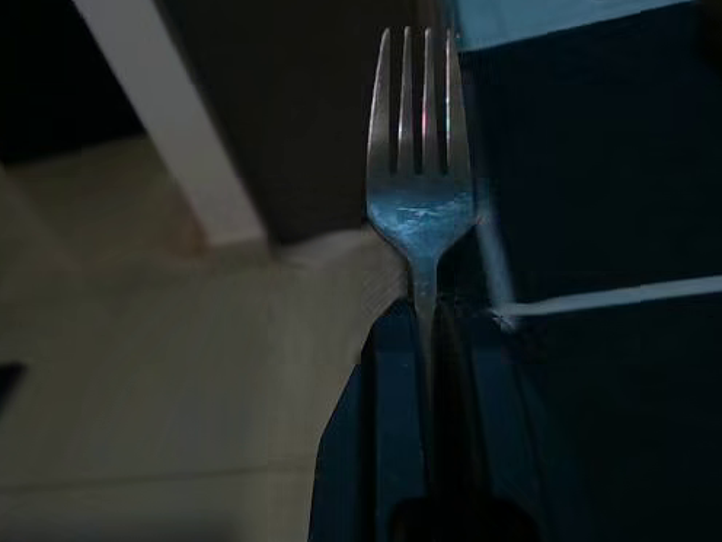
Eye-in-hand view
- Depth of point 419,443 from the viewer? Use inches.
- Around 2.8 in.
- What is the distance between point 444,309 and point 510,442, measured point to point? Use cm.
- 3.0 cm
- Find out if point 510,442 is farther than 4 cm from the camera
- Yes.
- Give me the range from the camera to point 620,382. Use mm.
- Roughly 931 mm.
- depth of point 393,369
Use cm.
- 8.3 cm.
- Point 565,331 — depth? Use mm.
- Maybe 1022 mm.
